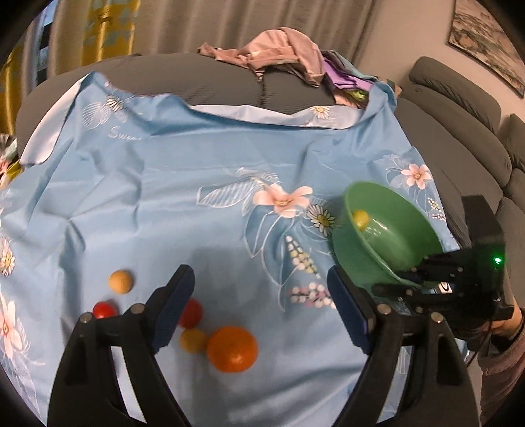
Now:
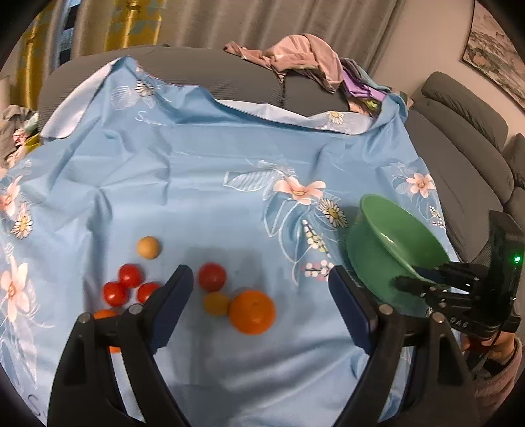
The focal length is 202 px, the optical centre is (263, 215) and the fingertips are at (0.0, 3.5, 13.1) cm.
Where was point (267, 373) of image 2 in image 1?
[254, 412]
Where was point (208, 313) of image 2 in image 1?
[186, 351]
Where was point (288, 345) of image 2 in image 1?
[276, 379]
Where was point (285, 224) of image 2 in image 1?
[267, 242]
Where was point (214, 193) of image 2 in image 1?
[186, 214]
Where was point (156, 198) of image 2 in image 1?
[126, 225]
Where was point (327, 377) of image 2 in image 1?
[321, 410]
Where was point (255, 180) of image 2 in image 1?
[231, 194]
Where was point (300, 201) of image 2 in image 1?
[282, 214]
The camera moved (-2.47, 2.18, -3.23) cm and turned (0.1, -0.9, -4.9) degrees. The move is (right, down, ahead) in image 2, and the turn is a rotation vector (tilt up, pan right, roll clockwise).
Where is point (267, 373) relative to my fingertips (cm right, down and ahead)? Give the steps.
Same point in image 1: (254, 412)
Lens distortion: too large to triangulate
Depth ≈ 14.6 cm
Right of the camera ≈ 0.4 cm
Down from the camera ≈ 14.8 cm
Offset = (right, down, depth) - fingertips = (0.4, 14.8, 14.6) - (0.0, 3.5, 13.1) = (0.4, 11.3, 1.5) cm
Would the fingertips close on that exact spot? no
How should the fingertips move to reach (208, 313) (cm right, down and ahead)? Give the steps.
Same point in image 1: (186, 351)
Lens distortion: too large to triangulate
Depth ≈ 17.6 cm
Right of the camera ≈ -5.5 cm
Down from the camera ≈ 9.6 cm
Offset = (right, down, depth) - fingertips = (-5.5, 9.6, 17.6) - (0.0, 3.5, 13.1) = (-5.5, 6.1, 4.5) cm
Would the fingertips close on that exact spot? no
